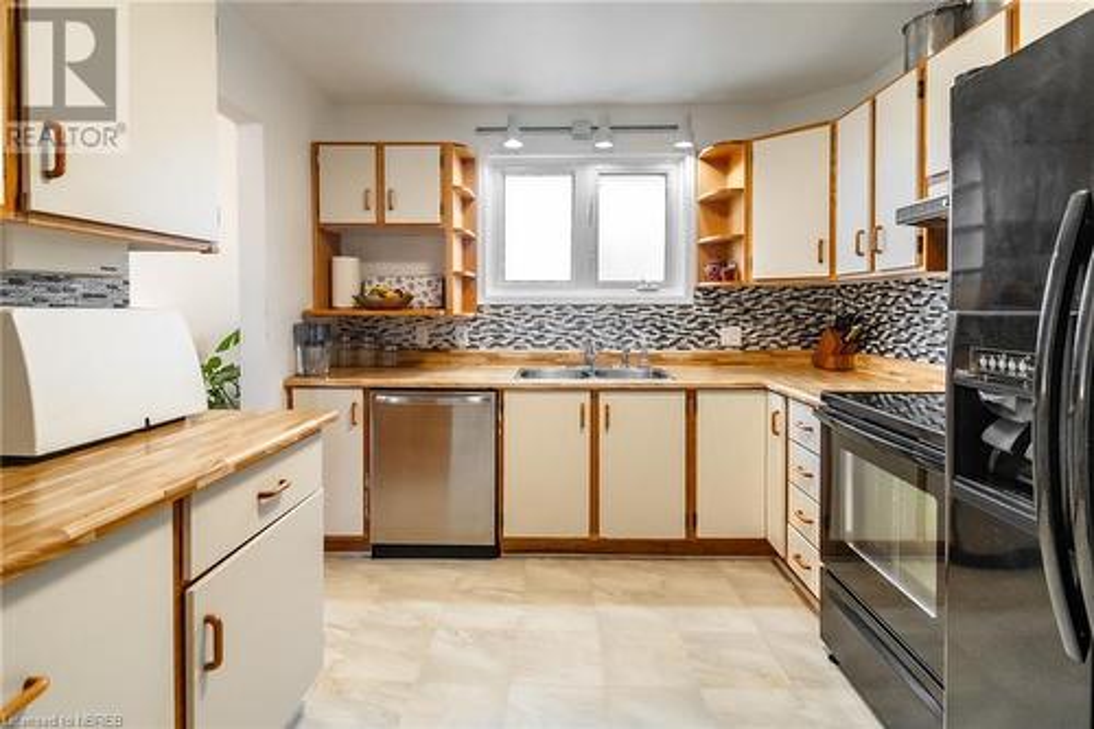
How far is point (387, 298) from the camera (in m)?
3.905
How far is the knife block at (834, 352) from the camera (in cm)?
385.4
